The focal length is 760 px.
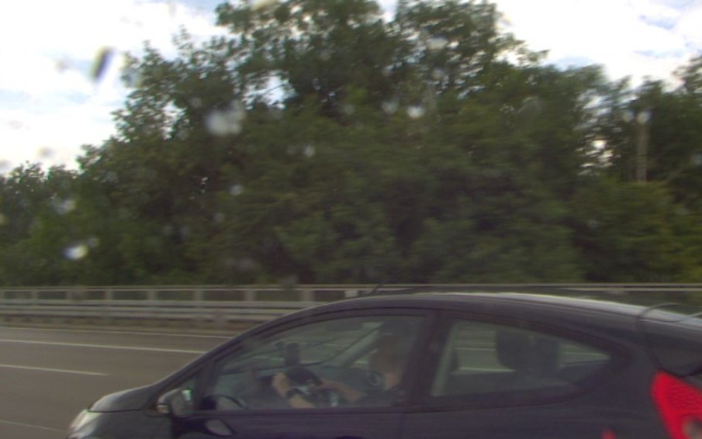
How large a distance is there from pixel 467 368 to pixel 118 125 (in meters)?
35.9

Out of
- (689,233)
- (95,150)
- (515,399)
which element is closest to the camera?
(515,399)

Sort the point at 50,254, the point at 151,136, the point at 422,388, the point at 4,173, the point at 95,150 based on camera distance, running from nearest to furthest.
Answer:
1. the point at 422,388
2. the point at 151,136
3. the point at 50,254
4. the point at 95,150
5. the point at 4,173

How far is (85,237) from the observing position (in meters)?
34.4

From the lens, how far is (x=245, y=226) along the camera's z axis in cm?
2961

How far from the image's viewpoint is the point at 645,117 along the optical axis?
35991mm

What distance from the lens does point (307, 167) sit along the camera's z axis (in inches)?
1297

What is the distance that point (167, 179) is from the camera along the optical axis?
117 feet

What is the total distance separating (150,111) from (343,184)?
49.4 ft

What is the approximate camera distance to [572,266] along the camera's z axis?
85.0 ft

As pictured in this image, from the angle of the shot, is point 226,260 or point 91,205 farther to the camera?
point 91,205

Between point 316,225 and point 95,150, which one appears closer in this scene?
point 316,225

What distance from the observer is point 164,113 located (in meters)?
43.6

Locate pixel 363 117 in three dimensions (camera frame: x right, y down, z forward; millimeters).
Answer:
(476, -3353, 26524)

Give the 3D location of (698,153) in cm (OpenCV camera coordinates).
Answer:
(1569, -289, 3349)

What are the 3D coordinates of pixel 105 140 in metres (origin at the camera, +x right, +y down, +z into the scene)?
(-13.41, -4.09, 43.64)

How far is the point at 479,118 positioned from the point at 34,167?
60.4 metres

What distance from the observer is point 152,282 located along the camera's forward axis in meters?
32.1

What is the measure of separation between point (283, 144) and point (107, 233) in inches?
388

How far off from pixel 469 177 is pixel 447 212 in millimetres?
2840

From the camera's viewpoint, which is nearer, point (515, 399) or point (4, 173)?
point (515, 399)

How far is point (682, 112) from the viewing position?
33475 mm

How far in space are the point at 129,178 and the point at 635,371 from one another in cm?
3805
